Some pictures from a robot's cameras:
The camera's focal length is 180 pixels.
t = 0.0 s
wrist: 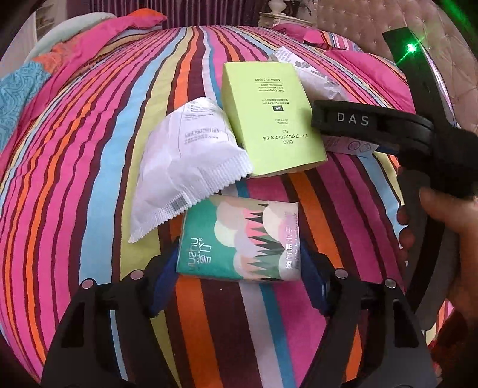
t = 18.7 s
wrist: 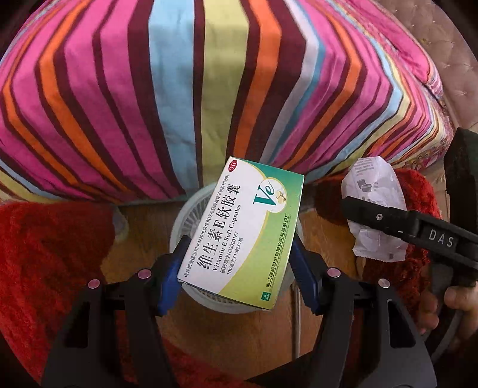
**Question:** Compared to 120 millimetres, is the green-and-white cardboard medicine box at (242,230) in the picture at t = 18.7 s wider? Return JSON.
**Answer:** {"result": false}

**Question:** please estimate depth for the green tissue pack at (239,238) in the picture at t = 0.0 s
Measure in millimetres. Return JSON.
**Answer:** {"result_mm": 97}

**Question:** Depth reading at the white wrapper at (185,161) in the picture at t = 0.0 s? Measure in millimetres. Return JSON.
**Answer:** {"result_mm": 90}

